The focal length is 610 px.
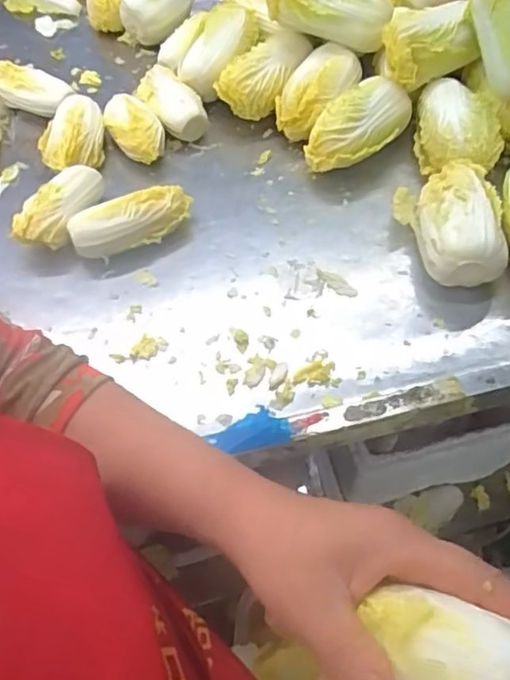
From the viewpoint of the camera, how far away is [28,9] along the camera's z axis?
2.915 ft

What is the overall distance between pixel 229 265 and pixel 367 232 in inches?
5.93

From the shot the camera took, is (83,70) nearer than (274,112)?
No

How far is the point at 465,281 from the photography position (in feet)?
1.850

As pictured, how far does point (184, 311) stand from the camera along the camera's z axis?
58.4cm

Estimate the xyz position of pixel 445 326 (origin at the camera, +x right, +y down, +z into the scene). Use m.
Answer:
(0.176, -0.013, 0.557)

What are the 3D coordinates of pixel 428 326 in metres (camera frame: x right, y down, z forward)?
(0.161, -0.013, 0.559)

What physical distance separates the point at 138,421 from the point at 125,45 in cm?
69.9

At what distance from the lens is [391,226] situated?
2.070ft

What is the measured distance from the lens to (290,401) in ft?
1.704

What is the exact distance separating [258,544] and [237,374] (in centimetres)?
27.3

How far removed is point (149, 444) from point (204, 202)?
0.404m

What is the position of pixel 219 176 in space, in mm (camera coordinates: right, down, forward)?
(-41, -189, 693)

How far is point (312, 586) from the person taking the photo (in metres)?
0.259

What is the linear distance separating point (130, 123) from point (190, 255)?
17.6 cm

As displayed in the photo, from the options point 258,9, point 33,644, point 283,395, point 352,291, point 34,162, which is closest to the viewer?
point 33,644

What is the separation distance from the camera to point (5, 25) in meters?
0.877

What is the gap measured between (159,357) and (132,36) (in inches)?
20.57

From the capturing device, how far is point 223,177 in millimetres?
691

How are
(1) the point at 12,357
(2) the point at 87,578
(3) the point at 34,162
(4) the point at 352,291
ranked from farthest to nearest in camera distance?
(3) the point at 34,162 > (4) the point at 352,291 > (1) the point at 12,357 > (2) the point at 87,578

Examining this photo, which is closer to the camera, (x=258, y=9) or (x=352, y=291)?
(x=352, y=291)

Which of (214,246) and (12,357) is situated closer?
(12,357)

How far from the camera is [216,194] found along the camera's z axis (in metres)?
0.677
